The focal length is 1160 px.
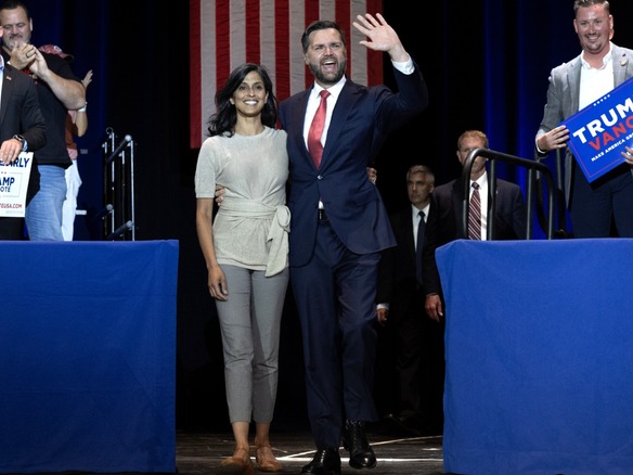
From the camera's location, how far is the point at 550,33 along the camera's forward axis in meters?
7.95

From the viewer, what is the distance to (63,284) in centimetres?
412

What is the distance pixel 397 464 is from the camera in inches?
195

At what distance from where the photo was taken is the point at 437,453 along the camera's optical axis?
5578 millimetres

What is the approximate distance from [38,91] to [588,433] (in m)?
3.55

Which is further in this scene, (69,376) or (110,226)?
(110,226)

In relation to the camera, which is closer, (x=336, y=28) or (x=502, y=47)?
(x=336, y=28)

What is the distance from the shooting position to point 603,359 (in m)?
3.81

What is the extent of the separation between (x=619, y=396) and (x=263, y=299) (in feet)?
4.93

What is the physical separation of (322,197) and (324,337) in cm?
56

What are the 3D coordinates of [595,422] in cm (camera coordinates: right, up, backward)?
(91, -60, -381)

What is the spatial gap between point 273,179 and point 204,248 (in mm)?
396

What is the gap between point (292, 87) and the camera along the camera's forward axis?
304 inches

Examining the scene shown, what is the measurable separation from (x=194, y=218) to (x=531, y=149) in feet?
7.72

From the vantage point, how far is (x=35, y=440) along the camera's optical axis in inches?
159

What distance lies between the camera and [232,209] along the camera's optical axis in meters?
4.68

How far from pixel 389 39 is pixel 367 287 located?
38.5 inches

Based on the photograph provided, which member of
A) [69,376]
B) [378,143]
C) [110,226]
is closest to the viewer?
[69,376]

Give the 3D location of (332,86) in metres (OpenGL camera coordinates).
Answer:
(0.06, 0.62, -4.76)

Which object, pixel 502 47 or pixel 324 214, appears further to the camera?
pixel 502 47

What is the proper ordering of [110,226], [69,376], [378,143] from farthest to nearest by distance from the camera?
[110,226], [378,143], [69,376]

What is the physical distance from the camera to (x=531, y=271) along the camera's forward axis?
13.0ft

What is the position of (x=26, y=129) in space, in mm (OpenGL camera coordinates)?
(-1369, 509, -5468)
